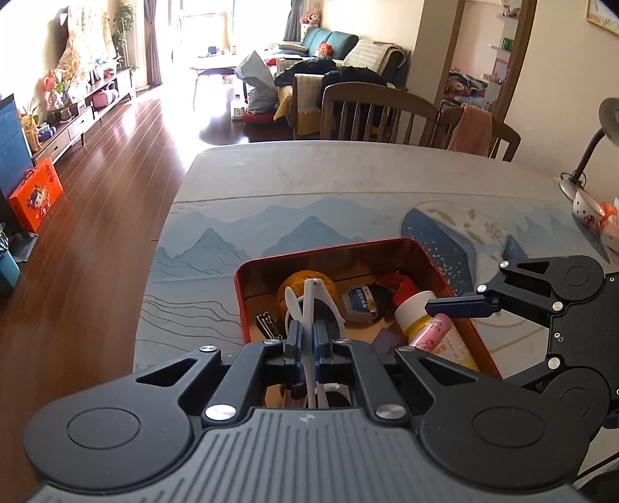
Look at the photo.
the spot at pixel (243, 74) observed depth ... 1.94 m
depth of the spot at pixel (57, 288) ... 1.06 m
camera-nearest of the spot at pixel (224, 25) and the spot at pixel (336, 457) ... the spot at pixel (336, 457)
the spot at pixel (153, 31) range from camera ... 2.79 m
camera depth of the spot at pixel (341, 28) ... 2.73 m
